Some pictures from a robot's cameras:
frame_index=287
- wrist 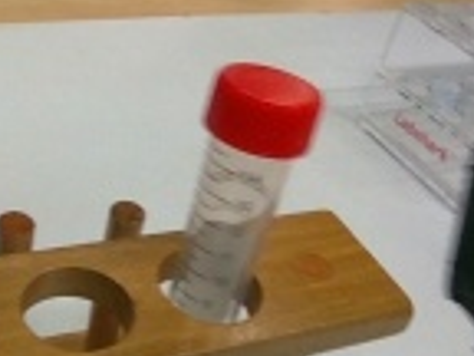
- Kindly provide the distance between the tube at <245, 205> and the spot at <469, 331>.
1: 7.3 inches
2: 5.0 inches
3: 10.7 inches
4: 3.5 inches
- 1
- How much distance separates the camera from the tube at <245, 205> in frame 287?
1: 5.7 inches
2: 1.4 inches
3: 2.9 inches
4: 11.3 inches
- 1
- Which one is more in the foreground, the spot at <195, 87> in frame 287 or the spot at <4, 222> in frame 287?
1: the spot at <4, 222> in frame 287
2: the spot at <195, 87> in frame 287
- 1
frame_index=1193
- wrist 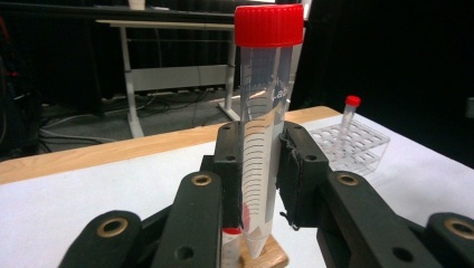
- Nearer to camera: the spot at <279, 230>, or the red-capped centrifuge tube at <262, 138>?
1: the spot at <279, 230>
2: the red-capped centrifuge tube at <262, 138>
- 2
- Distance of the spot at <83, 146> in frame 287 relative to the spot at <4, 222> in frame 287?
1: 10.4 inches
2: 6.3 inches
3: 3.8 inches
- 2
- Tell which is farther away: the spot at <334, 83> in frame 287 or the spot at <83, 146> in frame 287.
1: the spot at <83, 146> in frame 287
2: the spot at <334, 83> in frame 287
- 2
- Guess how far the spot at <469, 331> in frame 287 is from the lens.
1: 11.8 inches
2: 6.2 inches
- 1
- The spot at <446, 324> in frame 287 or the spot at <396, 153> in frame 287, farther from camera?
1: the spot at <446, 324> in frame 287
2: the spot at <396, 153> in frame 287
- 2
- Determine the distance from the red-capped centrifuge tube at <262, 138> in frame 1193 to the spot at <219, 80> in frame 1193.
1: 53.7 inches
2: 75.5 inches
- 2
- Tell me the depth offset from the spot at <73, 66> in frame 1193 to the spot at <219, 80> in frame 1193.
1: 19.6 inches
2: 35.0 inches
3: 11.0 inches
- 1
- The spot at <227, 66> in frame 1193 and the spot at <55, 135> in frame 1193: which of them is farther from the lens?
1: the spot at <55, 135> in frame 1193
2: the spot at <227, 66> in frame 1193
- 2
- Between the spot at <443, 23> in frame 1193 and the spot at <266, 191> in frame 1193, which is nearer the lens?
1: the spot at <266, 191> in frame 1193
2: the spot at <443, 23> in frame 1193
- 1
